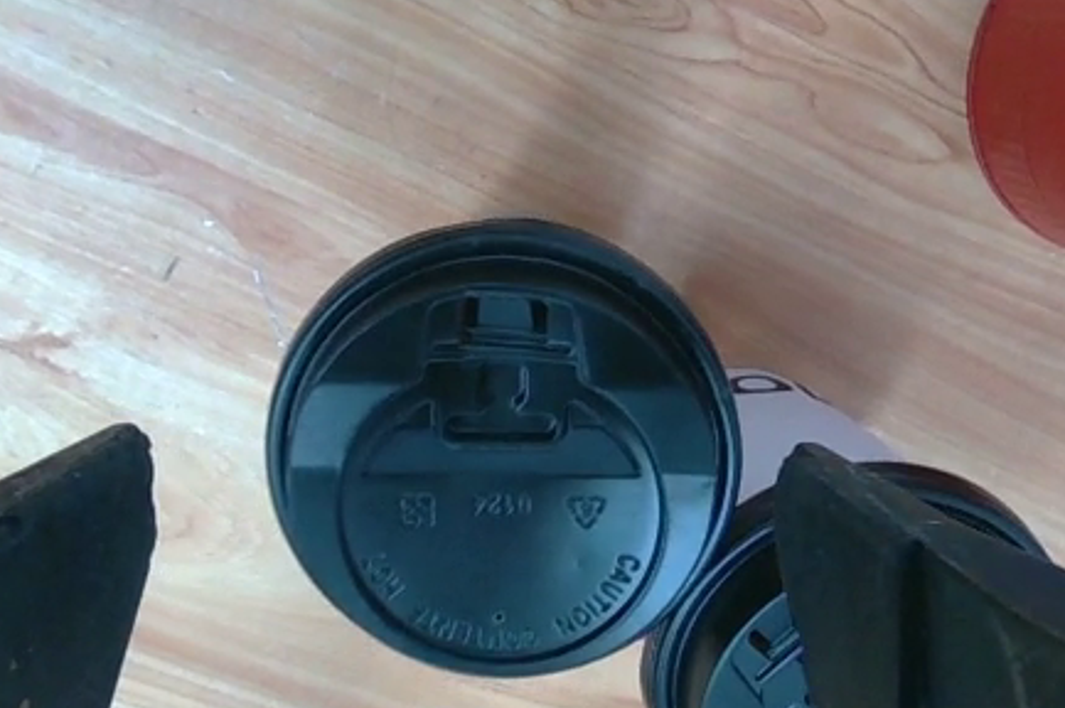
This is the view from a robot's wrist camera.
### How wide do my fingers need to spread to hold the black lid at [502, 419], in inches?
3.4 inches

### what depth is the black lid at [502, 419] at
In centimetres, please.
18.8 centimetres

